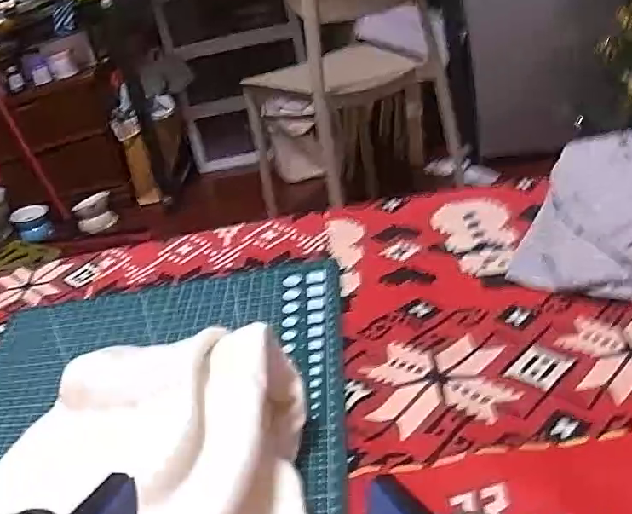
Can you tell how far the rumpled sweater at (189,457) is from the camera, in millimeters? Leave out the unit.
268
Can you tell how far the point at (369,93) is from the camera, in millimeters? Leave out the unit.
1316
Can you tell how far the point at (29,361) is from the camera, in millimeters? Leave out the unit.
483
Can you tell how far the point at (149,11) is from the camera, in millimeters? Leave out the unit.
1977
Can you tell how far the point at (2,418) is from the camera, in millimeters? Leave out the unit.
424
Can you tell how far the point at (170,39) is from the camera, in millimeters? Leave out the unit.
2040
